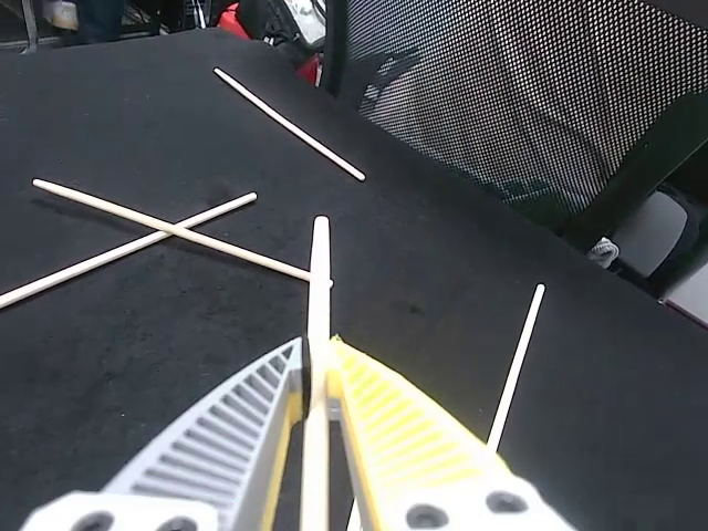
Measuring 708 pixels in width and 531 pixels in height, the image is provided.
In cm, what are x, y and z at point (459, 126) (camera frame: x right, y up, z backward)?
(12.8, 14.4, -54.7)

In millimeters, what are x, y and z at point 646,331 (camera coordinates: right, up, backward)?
(245, -58, -406)

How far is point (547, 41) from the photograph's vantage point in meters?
0.45

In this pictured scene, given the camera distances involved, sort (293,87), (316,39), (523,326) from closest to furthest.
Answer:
(523,326) < (293,87) < (316,39)

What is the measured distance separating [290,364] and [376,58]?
0.53m

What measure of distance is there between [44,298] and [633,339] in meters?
0.41

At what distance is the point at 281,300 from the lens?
12.47 inches

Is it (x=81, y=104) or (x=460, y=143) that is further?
(x=460, y=143)

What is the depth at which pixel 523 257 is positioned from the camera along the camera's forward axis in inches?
16.86

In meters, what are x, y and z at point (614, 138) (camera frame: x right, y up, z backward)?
(0.254, 0.112, -0.470)

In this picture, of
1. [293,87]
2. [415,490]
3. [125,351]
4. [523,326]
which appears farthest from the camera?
[293,87]

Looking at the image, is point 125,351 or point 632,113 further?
point 632,113

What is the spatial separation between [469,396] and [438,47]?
366mm

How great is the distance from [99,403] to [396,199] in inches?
10.96

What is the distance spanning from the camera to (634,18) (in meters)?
0.40

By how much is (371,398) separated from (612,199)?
48.7 cm

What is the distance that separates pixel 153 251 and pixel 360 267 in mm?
139

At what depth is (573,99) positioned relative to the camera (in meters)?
0.47

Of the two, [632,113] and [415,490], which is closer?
[415,490]

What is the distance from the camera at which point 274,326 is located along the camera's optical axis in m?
0.30

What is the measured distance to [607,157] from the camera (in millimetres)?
484

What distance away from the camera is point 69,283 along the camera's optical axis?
0.28 m

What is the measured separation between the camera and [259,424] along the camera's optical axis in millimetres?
97
